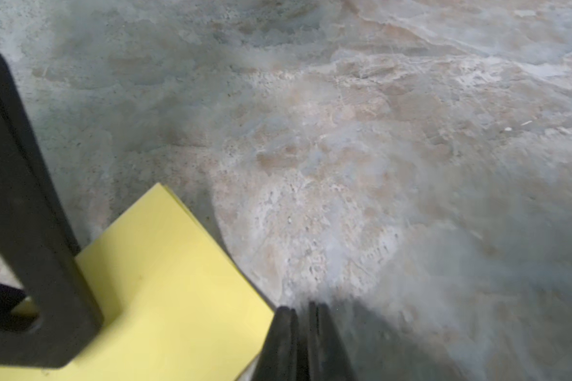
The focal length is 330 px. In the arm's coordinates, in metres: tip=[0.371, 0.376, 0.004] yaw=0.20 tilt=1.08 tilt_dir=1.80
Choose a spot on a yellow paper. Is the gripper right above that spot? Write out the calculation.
Yellow paper: pixel (187, 316)
Where the gripper would land: (299, 331)
Offset right in the image ≈ -0.033 m
Offset up in the image ≈ 0.003 m
Image right, in the arm's axes = (cos(yaw), sin(yaw)) = (cos(0.20), sin(0.20)) = (0.980, 0.199)
Image up, in the arm's axes = (-sin(yaw), cos(yaw)) = (-0.199, 0.980)
Move = offset right × image right + offset up × image up = -0.033 × (0.980, 0.199) + 0.003 × (-0.199, 0.980) = (-0.033, -0.004) m
New position = tip + move = (0.371, 0.376) + (-0.033, -0.004) = (0.338, 0.372) m
Length of the move = √((-0.033)² + (-0.004)²) = 0.033 m
Lined up (within 0.02 m)? 0.033 ≥ 0.02, so no
